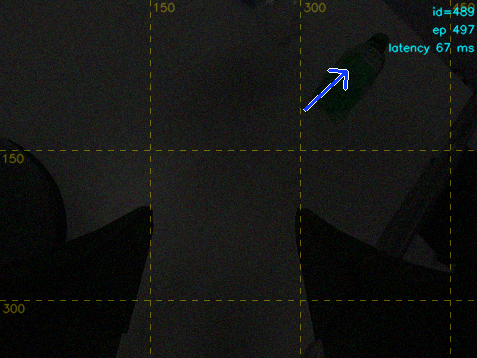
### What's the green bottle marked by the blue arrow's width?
60 mm

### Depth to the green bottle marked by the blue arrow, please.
402 mm

